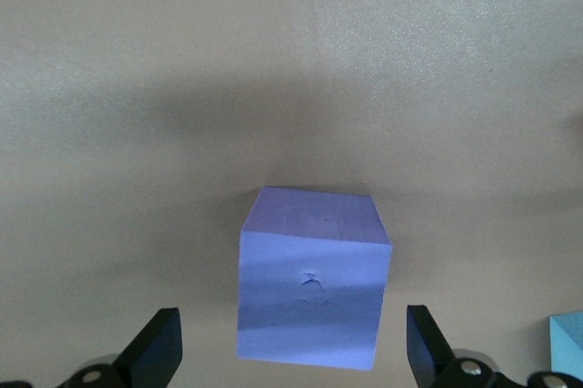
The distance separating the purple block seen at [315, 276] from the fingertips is 24 mm.
